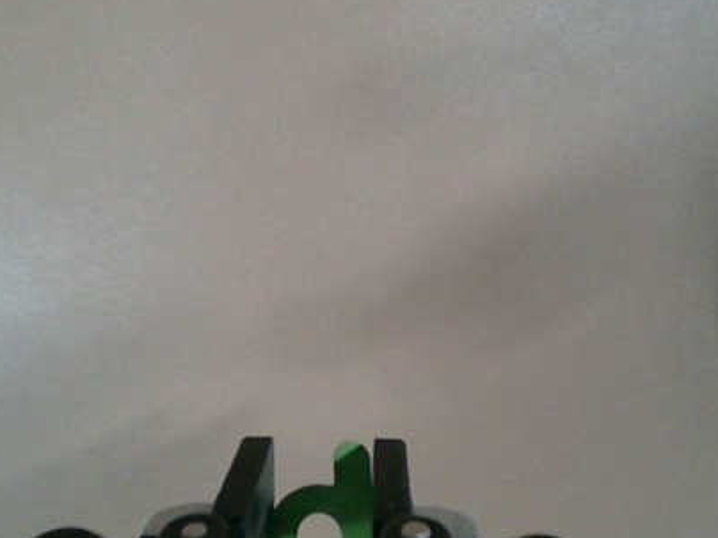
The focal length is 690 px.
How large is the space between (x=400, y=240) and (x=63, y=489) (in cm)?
16.5

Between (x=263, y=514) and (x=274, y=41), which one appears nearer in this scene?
(x=263, y=514)

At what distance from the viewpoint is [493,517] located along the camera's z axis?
287 mm

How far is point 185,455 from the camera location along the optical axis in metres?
0.275

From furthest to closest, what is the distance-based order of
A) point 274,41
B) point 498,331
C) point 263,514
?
point 498,331
point 274,41
point 263,514

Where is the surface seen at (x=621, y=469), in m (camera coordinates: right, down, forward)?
(0.109, 0.083, 0.288)

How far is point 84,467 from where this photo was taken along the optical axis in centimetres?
27.3

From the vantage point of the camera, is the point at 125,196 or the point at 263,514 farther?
the point at 125,196

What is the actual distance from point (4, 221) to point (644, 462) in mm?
272

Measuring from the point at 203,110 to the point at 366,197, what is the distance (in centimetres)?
7.0

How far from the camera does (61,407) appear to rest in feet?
0.884

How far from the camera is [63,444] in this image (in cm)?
27.2

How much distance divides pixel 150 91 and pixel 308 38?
0.205 ft

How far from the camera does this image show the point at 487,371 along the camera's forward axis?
278mm

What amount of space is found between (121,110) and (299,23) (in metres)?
0.074

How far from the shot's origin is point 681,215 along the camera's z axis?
27.4cm

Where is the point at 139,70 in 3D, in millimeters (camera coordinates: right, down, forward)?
(-82, -74, 254)

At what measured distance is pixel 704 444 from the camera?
289 mm

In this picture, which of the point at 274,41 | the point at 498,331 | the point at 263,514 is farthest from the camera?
the point at 498,331

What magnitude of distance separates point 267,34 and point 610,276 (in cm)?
16.4

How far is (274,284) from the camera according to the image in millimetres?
268

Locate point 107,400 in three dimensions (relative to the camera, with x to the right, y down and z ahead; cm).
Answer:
(-9.8, 5.1, 27.0)
